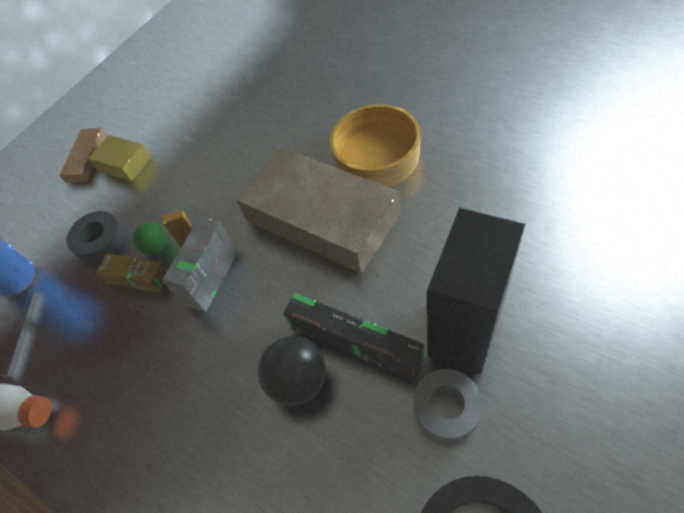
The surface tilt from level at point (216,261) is 90°.
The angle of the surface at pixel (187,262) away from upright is 90°.
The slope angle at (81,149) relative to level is 0°.
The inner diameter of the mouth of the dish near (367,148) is 10.5 cm.
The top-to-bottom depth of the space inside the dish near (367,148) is 3.6 cm.
